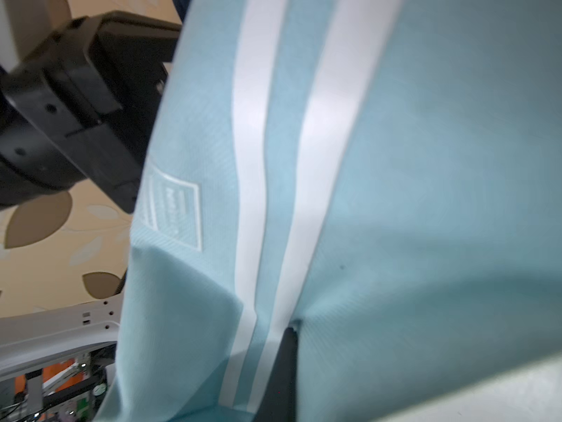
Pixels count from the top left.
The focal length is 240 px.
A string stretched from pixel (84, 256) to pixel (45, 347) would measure 40.0 centimeters.
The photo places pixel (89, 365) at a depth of 37.1 centimeters.
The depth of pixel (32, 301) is 65.0 centimeters.
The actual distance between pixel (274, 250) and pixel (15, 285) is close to 85.4 centimeters.
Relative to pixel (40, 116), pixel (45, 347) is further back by 22.9 centimeters.
